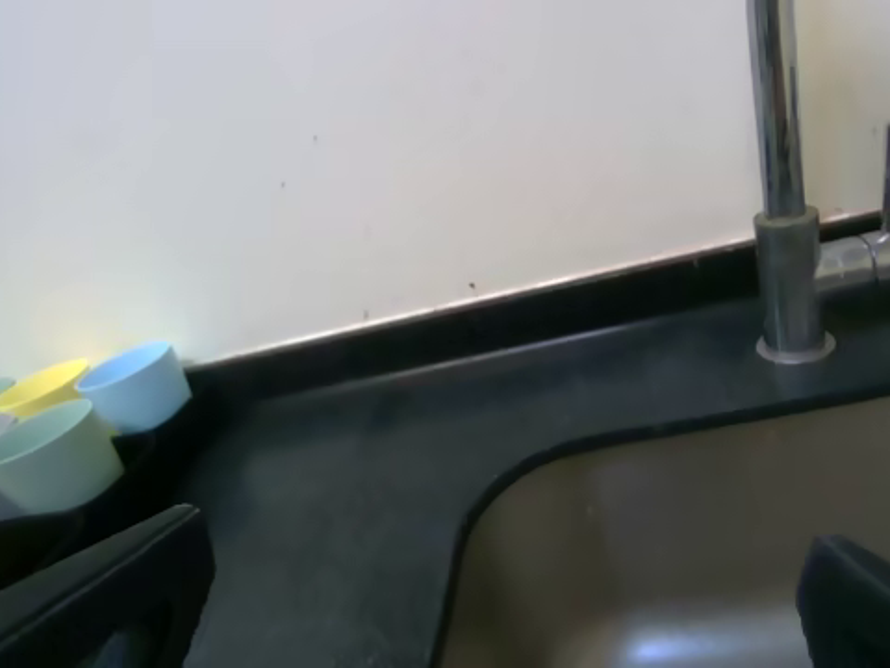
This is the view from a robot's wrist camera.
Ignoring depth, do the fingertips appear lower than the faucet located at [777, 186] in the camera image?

Yes.

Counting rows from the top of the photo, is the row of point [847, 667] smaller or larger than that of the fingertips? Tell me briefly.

The row number is larger for point [847, 667].

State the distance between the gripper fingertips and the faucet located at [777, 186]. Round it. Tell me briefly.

The separation between the fingertips and the faucet located at [777, 186] measures 34 cm.

